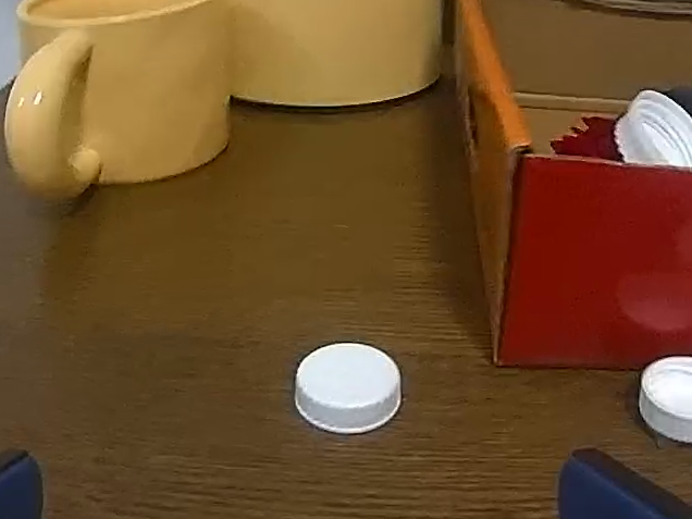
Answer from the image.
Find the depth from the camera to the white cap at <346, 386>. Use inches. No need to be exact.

The white cap at <346, 386> appears at a camera distance of 9 inches.

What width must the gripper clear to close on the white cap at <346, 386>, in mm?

The real width of the white cap at <346, 386> is roughly 28 millimetres.

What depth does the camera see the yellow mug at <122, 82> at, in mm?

The yellow mug at <122, 82> lies at roughly 324 millimetres from the camera.

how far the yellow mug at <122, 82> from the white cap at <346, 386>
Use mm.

As the crow flies, the yellow mug at <122, 82> to the white cap at <346, 386> is 174 millimetres.

